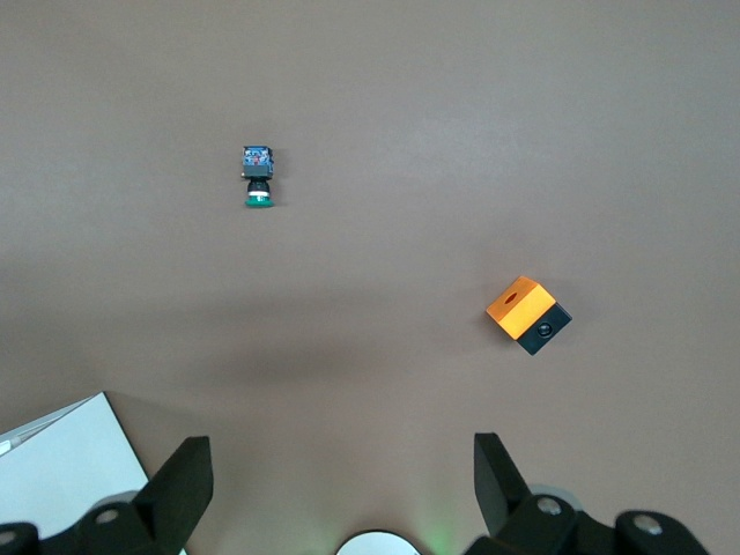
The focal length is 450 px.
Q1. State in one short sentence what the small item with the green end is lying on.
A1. The small item with the green end is lying on a plain greyish-brown surface.

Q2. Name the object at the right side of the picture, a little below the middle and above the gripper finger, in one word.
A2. Block

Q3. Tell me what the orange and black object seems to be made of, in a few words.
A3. Hard plastic, by the look of it

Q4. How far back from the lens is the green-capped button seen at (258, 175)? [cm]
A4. about 59.6 cm

